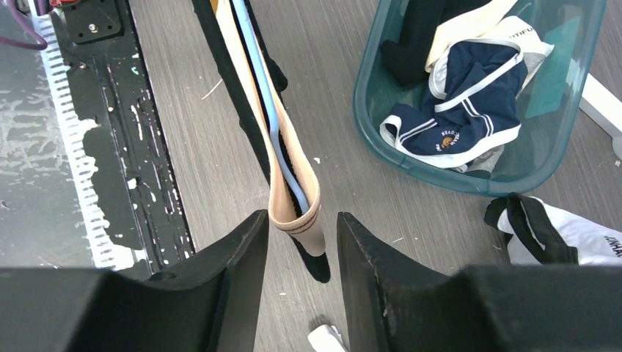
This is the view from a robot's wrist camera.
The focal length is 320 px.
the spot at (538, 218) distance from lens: 30.5 cm
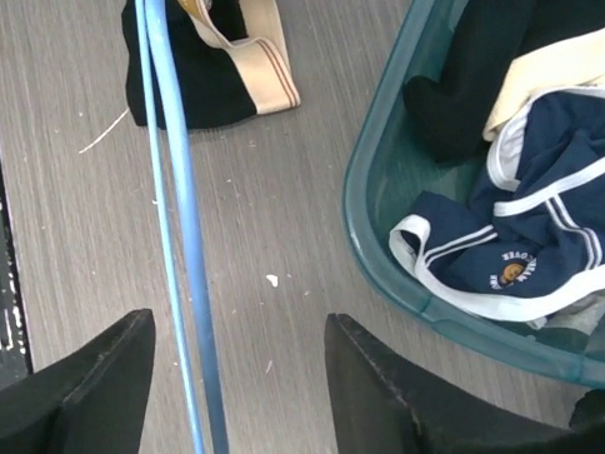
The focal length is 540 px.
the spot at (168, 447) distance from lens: 38.6 cm
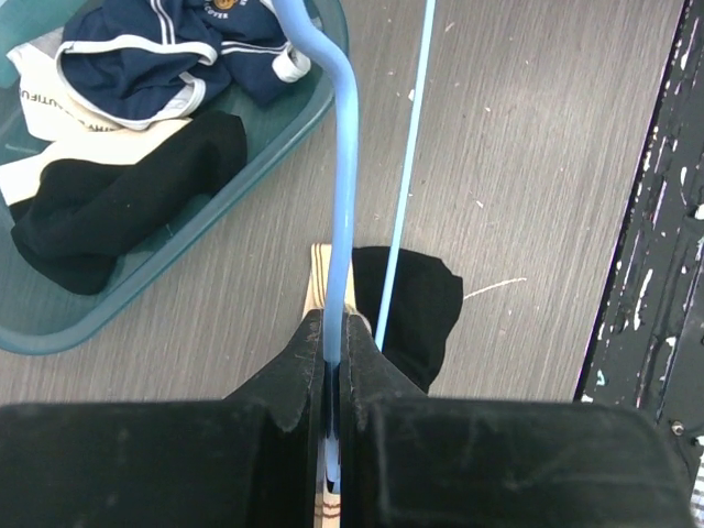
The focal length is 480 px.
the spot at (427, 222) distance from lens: 40.4 cm
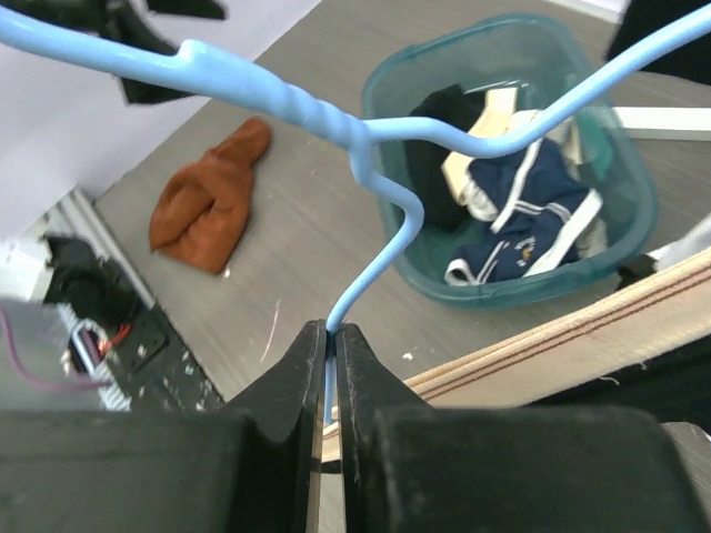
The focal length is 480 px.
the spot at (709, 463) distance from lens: 41.1 cm
